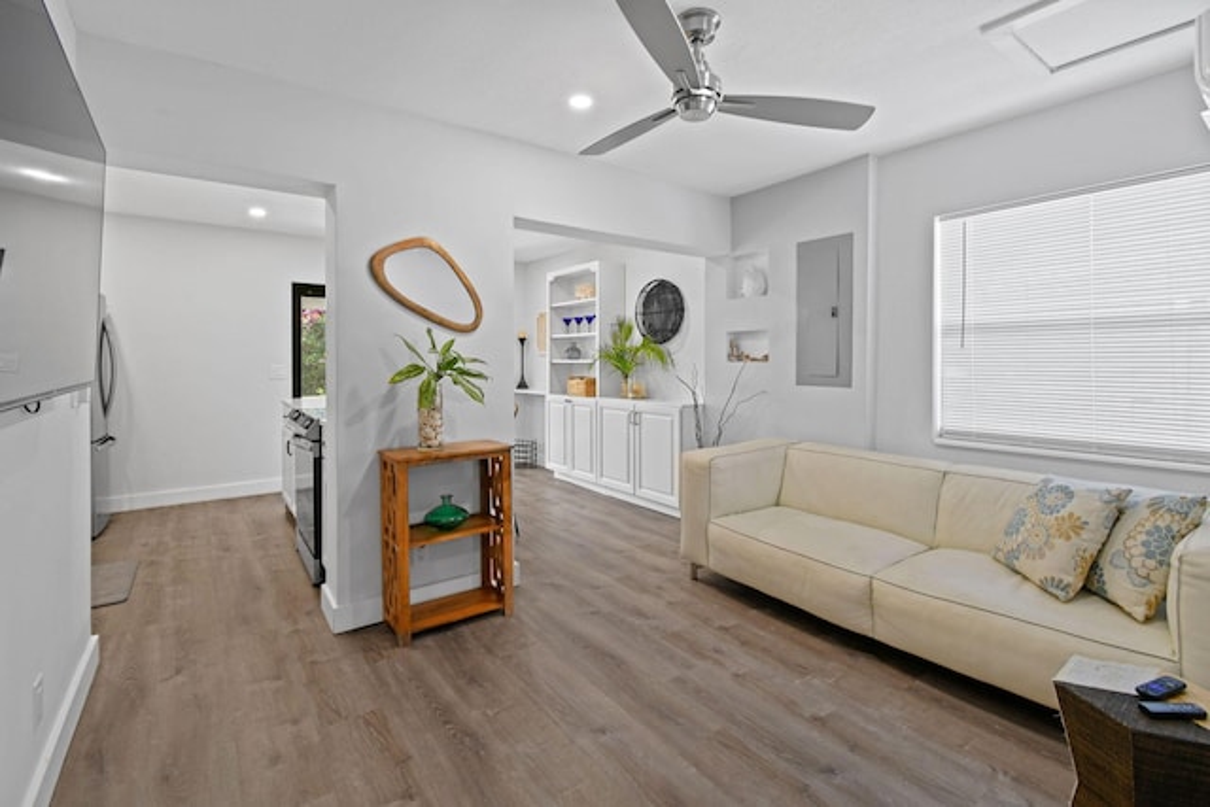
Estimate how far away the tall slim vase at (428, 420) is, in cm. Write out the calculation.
Opposite edges: (437, 384), (437, 446)
Actual size across the view ≈ 30.8 cm
Size in pixels = 446 - 384 = 62 px
Focal length ≈ 590 px
Distance from the camera = focal length · actual size / size in pixels = 590 · 30.8 / 62 = 293.1 cm
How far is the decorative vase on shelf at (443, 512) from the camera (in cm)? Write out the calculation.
Opposite edges: (453, 496), (425, 525)
Actual size across the view ≈ 20.3 cm
Size in pixels = √((453 - 425)² + (525 - 496)²) = 40 px
Distance from the camera = focal length · actual size / size in pixels = 590 · 20.3 / 40 = 299.4 cm
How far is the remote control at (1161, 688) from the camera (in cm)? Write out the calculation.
Opposite edges: (1136, 694), (1185, 682)
Actual size across the view ≈ 11.7 cm
Size in pixels = √((1185 - 1136)² + (694 - 682)²) = 50 px
Distance from the camera = focal length · actual size / size in pixels = 590 · 11.7 / 50 = 138.1 cm
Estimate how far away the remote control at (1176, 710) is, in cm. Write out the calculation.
Opposite edges: (1139, 709), (1206, 712)
Actual size across the view ≈ 14.4 cm
Size in pixels = √((1206 - 1139)² + (712 - 709)²) = 67 px
Distance from the camera = focal length · actual size / size in pixels = 590 · 14.4 / 67 = 126.8 cm
